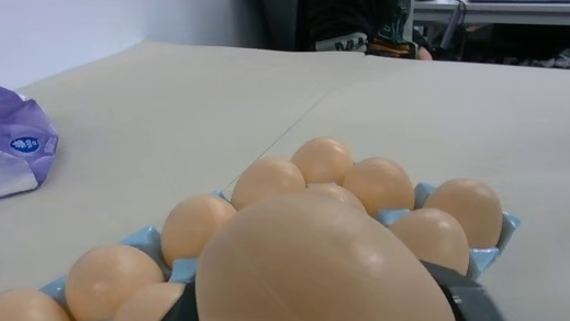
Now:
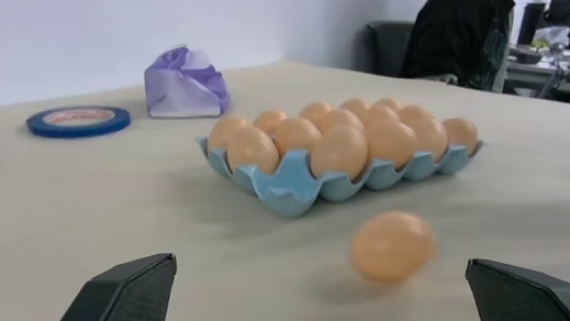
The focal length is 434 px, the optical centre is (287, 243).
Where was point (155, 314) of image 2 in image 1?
on the gripper
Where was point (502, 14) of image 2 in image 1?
out of view
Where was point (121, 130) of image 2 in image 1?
out of view
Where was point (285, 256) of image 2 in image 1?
out of view
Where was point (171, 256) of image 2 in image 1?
out of view
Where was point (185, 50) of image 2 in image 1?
out of view
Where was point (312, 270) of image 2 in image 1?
out of view
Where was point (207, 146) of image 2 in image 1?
out of view
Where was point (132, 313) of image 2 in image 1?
on the gripper
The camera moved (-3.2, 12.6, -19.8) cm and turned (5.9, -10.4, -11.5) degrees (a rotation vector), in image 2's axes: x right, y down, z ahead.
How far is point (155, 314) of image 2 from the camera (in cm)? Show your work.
In image 1: it moves with the camera, so can't triangulate
Estimated depth ≈ 8.8 cm
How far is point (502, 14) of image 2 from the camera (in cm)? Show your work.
In image 1: out of view, so can't triangulate
Estimated depth ≈ 102.8 cm
